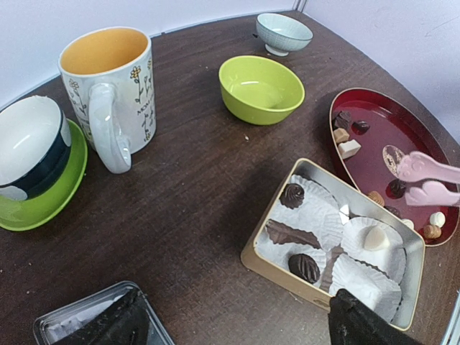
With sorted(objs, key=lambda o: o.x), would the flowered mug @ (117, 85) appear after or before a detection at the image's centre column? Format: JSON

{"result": "before"}

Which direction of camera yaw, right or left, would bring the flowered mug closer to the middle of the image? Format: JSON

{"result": "left"}

